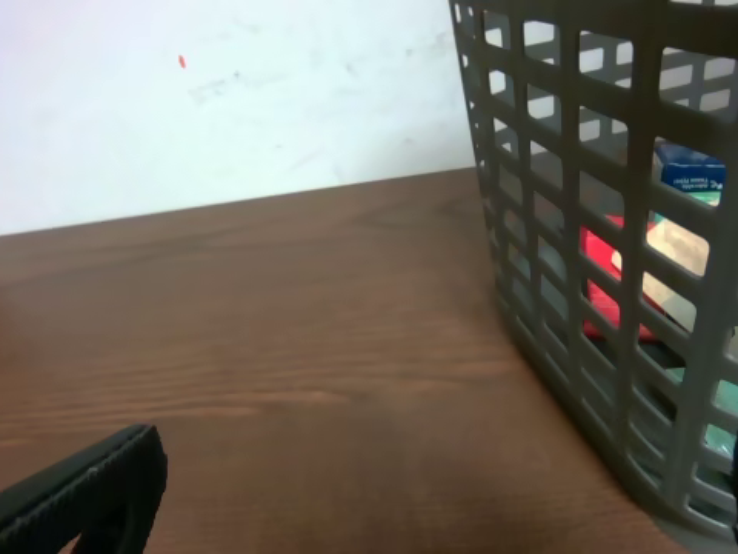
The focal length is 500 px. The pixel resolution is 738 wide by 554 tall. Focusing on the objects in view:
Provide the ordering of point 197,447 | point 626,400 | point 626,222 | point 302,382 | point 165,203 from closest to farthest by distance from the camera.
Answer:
point 626,222 < point 626,400 < point 197,447 < point 302,382 < point 165,203

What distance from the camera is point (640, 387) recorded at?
193mm

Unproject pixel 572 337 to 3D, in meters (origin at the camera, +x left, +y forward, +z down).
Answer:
(-0.101, 0.242, 0.030)

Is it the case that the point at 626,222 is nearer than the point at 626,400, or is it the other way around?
the point at 626,222

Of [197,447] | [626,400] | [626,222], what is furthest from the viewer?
[197,447]

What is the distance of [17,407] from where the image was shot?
0.379m

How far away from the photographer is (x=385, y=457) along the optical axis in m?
0.288

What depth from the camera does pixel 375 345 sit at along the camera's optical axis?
36.9cm

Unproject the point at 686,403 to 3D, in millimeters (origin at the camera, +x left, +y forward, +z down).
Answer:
(-108, 162, 43)

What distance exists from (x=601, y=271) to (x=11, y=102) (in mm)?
640

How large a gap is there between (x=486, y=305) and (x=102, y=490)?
332mm

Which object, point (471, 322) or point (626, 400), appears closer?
point (626, 400)

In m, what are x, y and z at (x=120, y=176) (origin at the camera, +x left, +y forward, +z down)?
(0.296, 0.613, -0.120)

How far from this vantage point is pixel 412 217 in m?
0.521

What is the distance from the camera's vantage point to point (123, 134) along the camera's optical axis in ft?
1.923

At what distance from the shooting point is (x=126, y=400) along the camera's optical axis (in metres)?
0.365

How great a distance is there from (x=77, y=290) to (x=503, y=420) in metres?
0.434

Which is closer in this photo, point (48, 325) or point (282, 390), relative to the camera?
point (282, 390)

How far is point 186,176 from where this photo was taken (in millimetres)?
613

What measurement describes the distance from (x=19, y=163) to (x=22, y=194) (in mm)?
40

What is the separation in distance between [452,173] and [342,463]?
403mm

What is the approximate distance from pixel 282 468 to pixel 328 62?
423 millimetres

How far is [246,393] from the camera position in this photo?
0.352 m
